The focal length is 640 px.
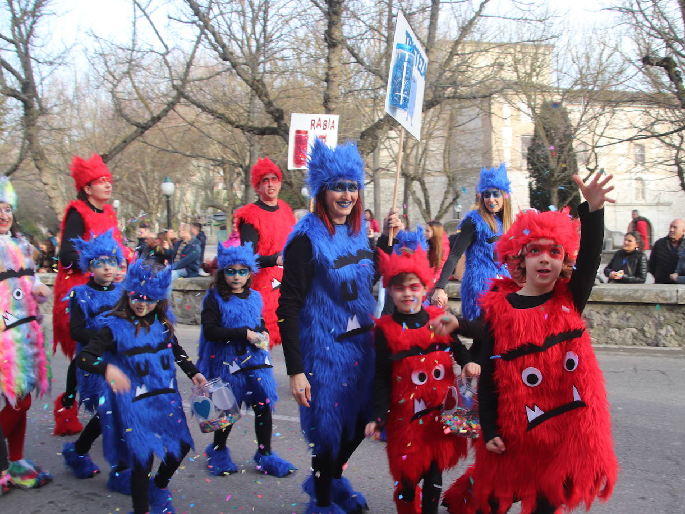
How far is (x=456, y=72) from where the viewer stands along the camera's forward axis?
41.9 feet

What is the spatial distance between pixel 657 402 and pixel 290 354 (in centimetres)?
417

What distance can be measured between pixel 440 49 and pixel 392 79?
32.5 feet

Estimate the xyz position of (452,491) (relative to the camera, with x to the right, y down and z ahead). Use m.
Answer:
(0.63, 1.34, 3.64)

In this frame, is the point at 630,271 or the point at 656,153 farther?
the point at 656,153

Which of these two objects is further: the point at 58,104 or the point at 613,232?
the point at 613,232

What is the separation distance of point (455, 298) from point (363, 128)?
13.7 m

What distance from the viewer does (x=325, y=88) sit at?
42.8 feet

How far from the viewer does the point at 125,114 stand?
15277 mm

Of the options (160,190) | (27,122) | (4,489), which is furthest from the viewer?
(160,190)

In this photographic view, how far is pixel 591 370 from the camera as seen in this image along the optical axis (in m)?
2.72

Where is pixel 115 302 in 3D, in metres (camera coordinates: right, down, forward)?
(-1.54, 0.31, 4.37)

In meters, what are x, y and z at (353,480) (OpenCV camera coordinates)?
(0.07, 1.48, 4.23)

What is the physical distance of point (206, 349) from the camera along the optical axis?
4.48 m

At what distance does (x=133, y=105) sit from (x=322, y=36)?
39.9ft

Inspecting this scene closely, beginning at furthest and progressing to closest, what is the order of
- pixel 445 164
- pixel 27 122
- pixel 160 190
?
pixel 160 190, pixel 445 164, pixel 27 122

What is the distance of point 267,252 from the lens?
548cm

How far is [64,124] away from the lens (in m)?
29.4

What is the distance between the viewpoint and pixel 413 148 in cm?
2611

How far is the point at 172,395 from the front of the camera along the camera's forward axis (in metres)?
3.72

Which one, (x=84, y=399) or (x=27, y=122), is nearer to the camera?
(x=84, y=399)

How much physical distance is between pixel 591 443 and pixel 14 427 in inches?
147

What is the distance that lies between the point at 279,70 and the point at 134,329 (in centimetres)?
1054
